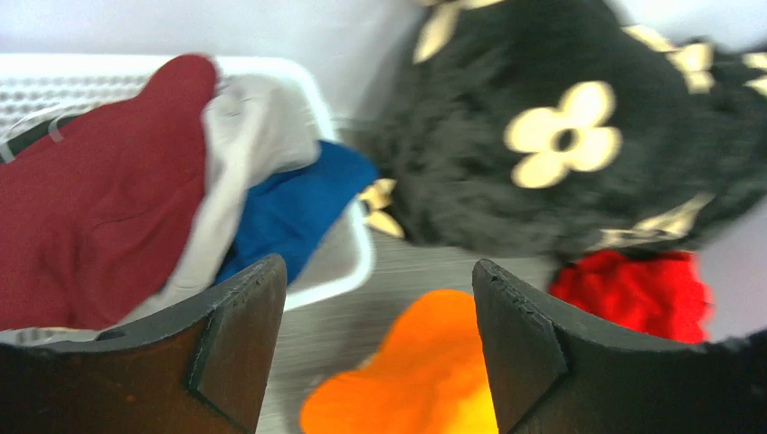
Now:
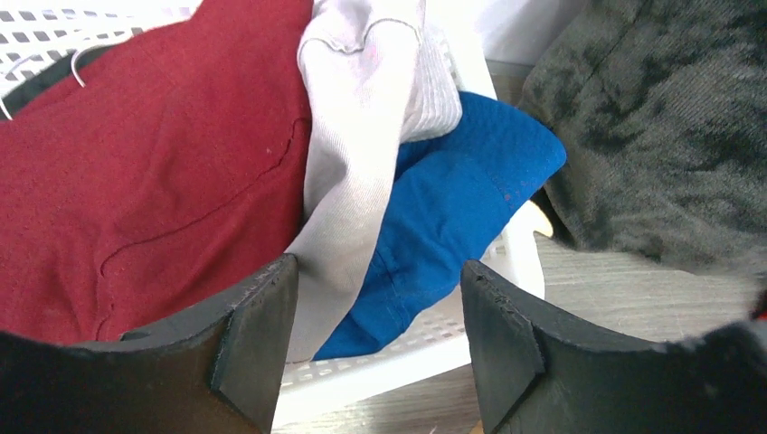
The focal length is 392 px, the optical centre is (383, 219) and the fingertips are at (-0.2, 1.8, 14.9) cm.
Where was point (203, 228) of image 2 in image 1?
[146, 216]
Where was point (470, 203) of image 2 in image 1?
[317, 201]
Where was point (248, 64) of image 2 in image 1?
[174, 124]
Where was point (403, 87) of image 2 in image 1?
[263, 135]
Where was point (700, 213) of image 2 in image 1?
[474, 208]
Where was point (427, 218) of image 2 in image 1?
[291, 210]
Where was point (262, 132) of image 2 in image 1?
[184, 161]
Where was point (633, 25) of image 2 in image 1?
[419, 100]
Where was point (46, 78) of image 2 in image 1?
[28, 137]
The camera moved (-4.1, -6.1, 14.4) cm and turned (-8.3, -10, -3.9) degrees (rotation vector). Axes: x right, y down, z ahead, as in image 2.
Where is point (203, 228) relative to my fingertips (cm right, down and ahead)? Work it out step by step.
Match in image 1: (146, 216)
Lens distortion: small
Without the rotation = (146, 216) rotated by (8.3, 10, 3.9) degrees = (231, 148)
Parallax in y = 148 − 228 = -80 px
Pixels from centre = 148 − 219 = -71 px
Depth = (focal length × move down − pixels from centre × move ahead) ÷ parallax = (392 × (-6.1) − (-71) × 14.4) ÷ (-80) = (-2391.2 − (-1022.4)) ÷ (-80) = -1368.8 ÷ (-80) = 17.1 cm
Right of the camera = (x − centre x) × depth ÷ focal length = (203 − 383) × 17.1 ÷ 392 = -7.9 cm
Down from the camera = (y − centre y) × depth ÷ focal length = (228 − 219) × 17.1 ÷ 392 = 0.4 cm
Offset = (right, down, depth) − fingertips = (-7.9, 0.4, 17.1) − (-0.2, 1.8, 14.9) = (-7.7, -1.4, 2.2) cm
Would closing now pinch that exact spot? no
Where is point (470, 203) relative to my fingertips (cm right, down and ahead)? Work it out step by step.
Match in image 1: (317, 201)
Lens distortion: small
Without the rotation = (317, 201) rotated by (8.3, 10, 3.9) degrees = (389, 142)
Parallax in x = 389 − 470 = -81 px
Pixels from centre = 389 − 383 = 6 px
Depth = (focal length × move right − pixels from centre × move ahead) ÷ parallax = (392 × (-4.1) − 6 × 14.4) ÷ (-81) = (-1607.2 − 86.4) ÷ (-81) = -1693.6 ÷ (-81) = 20.9 cm
Right of the camera = (x − centre x) × depth ÷ focal length = (470 − 383) × 20.9 ÷ 392 = 4.6 cm
Down from the camera = (y − centre y) × depth ÷ focal length = (203 − 219) × 20.9 ÷ 392 = -0.9 cm
Offset = (right, down, depth) − fingertips = (4.6, -0.9, 20.9) − (-0.2, 1.8, 14.9) = (4.8, -2.7, 6.0) cm
Would closing now pinch that exact spot? no
